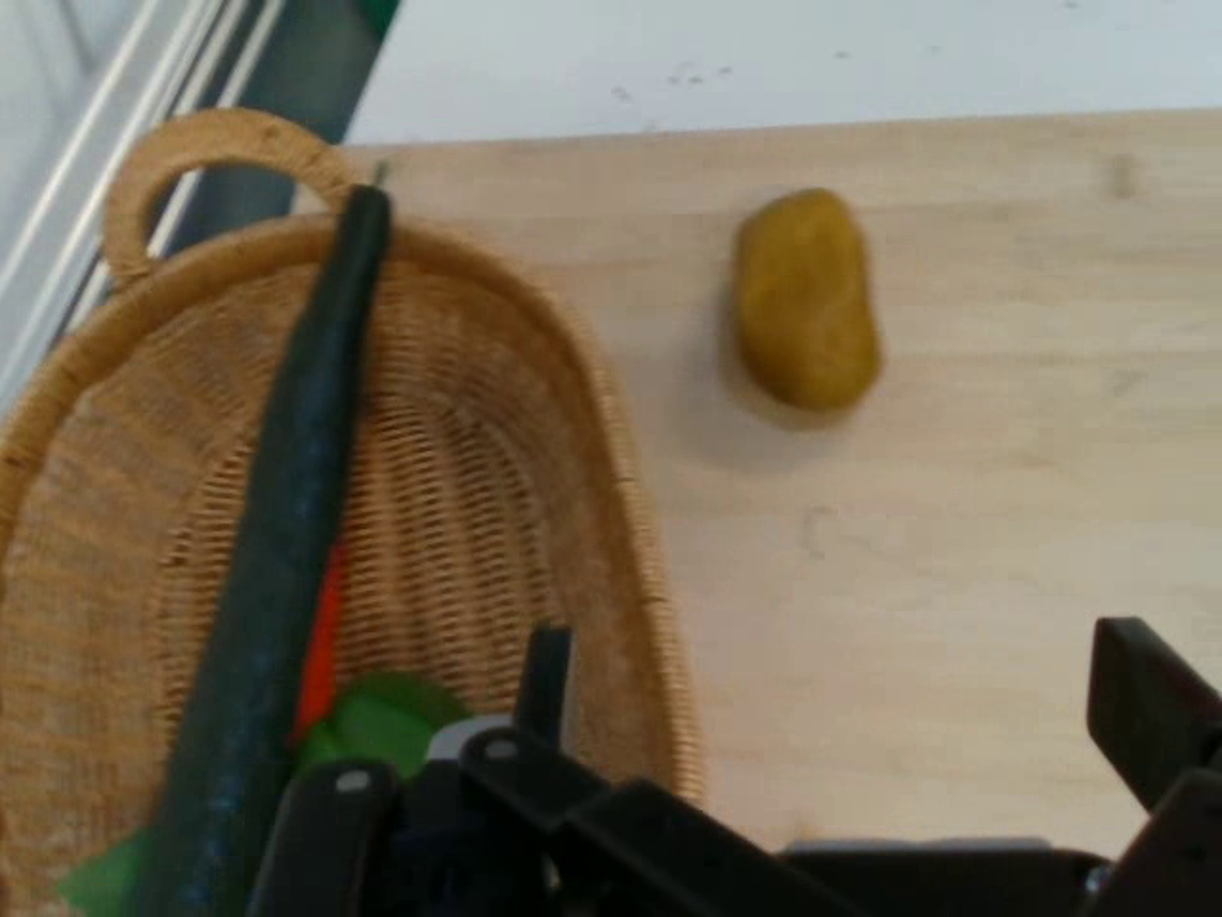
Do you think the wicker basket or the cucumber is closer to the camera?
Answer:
That's the cucumber.
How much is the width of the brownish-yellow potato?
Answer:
Something like 5.1 cm.
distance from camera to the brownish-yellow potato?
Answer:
The camera is 43.9 cm from the brownish-yellow potato.
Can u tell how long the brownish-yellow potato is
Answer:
Maybe 8.7 cm.
